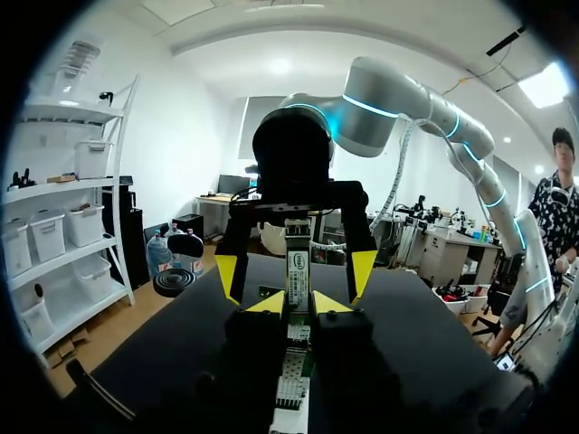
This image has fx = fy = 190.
Q1. Checking: how far is the spot at (325, 257) from my camera right now? I need it in feet.
A1. 7.7

Q2. How much distance lies between the spot at (460, 241) and the spot at (294, 70), point to point? I need it in feet.
A2. 9.5

Q3. How far does the spot at (174, 203) lie from the point of view of this shot? I need it in feet.
A3. 6.9

Q4. Which of these is closer to the viewer: the spot at (347, 291) or the spot at (416, 212)?
A4. spot at (347, 291)

